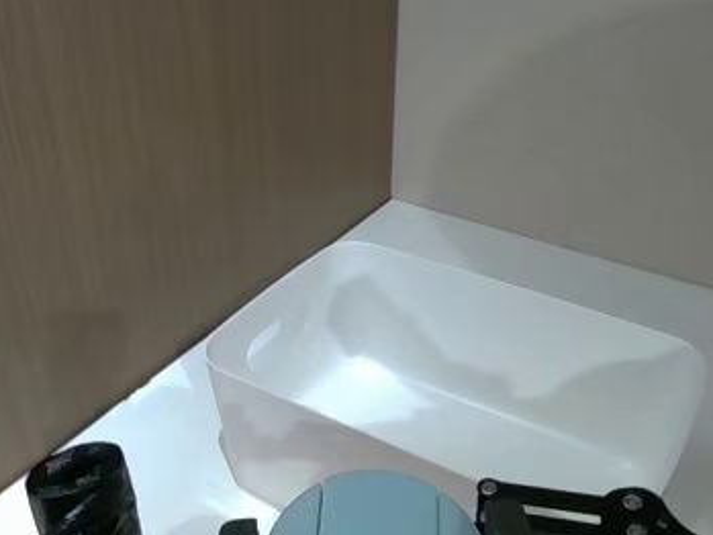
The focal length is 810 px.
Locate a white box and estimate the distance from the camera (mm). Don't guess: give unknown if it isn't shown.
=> column 276, row 411, 505 millimeters
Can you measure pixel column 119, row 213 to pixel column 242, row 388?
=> 183 millimeters
